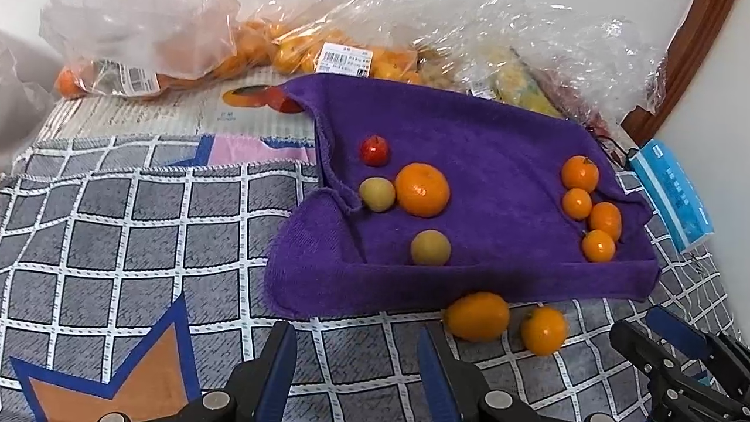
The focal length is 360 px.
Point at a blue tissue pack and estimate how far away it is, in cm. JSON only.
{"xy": [660, 173], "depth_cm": 36.0}
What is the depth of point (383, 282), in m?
0.198
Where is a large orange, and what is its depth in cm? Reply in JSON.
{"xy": [422, 191], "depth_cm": 25.0}
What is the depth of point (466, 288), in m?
0.217
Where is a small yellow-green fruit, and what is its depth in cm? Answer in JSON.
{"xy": [429, 247], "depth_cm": 22.6}
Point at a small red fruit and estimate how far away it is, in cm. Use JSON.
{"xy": [374, 151], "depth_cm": 27.9}
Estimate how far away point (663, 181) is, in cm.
35.6
